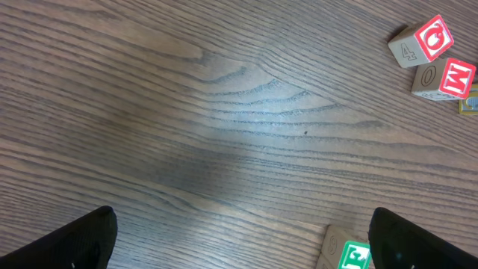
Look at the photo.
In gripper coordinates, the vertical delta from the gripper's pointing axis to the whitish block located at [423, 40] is 5.5cm up.
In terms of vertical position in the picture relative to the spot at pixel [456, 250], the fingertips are further up.
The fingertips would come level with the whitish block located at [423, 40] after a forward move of 15.0cm.
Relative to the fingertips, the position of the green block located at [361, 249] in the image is lower.
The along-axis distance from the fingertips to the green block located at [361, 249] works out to 7.8cm.
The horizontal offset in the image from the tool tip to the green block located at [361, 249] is 10.9cm to the right.
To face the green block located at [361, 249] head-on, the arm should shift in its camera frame down.
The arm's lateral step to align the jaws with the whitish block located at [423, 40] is 15.8cm to the right.
